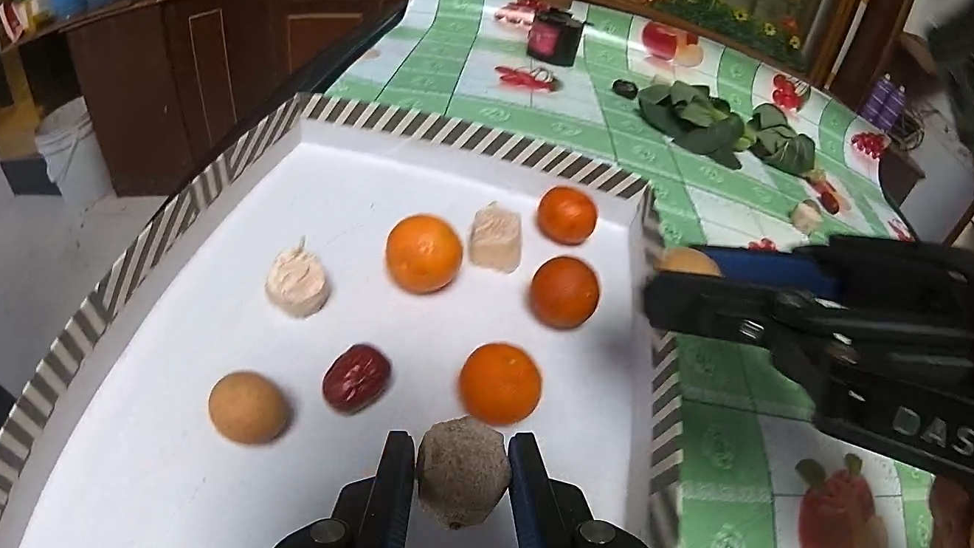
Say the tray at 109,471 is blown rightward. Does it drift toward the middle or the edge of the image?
the middle
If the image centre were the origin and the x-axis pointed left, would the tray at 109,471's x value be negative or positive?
positive
